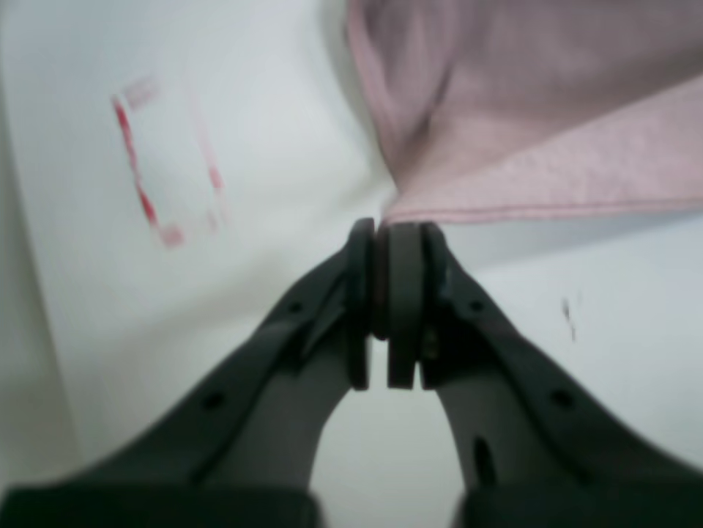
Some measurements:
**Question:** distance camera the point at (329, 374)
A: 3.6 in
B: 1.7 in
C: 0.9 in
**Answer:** A: 3.6 in

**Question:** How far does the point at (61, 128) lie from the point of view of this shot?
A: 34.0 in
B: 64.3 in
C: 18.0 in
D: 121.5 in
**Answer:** C: 18.0 in

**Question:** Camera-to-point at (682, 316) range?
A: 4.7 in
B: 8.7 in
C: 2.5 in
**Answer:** B: 8.7 in

